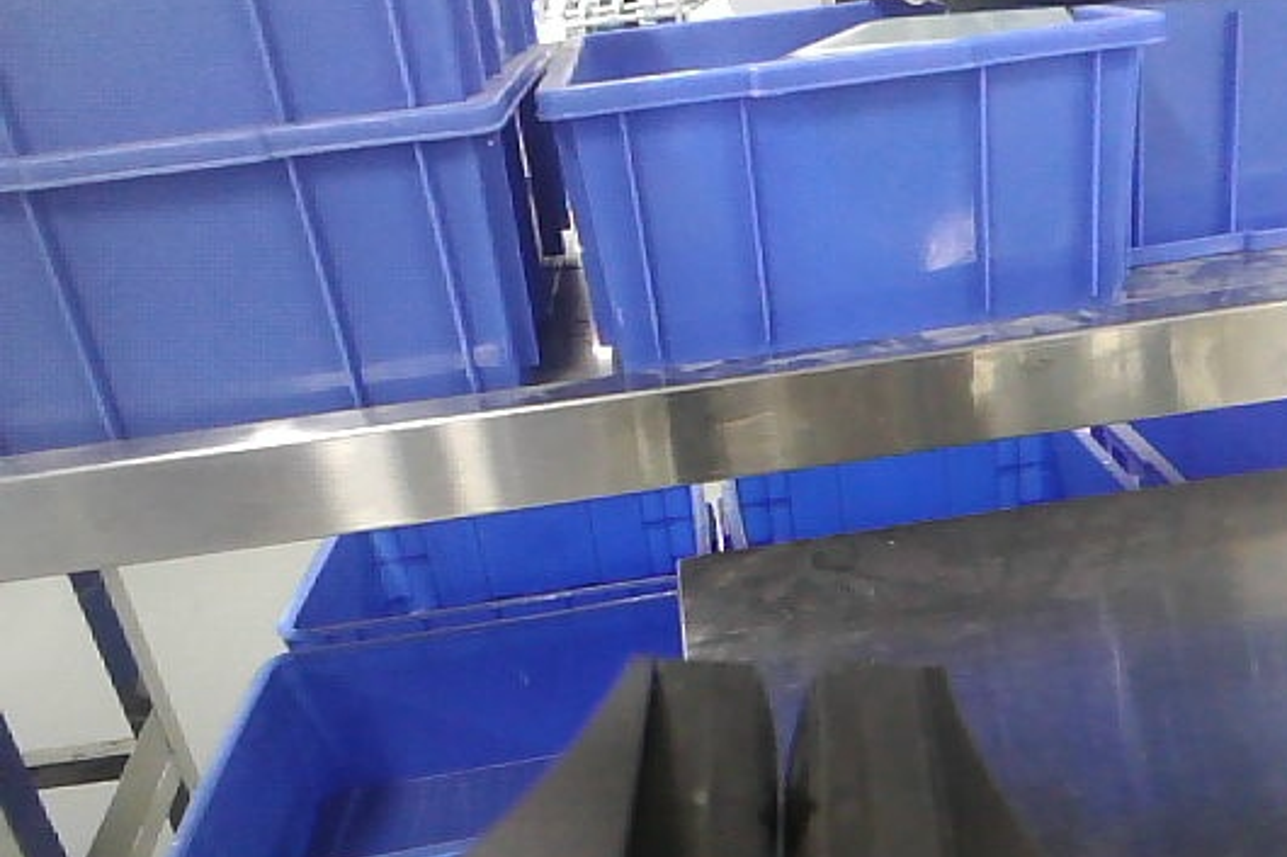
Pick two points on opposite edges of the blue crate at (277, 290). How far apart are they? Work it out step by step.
Real size ≈ 15.8 cm
Opposite edges: (256, 128), (294, 414)
Size in pixels = √((294 − 256)² + (414 − 128)²) = 289 px
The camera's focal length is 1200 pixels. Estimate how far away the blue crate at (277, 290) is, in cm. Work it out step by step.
Distance from the camera = focal length × real size ÷ size in pixels = 1200 × 15.8 ÷ 289 = 65.6 cm
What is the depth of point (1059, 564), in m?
0.626
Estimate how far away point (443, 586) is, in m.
1.428
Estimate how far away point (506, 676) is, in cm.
115.9
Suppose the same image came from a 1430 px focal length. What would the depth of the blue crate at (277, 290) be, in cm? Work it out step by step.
Distance from the camera = focal length × real size ÷ size in pixels = 1430 × 15.8 ÷ 289 = 78.2 cm
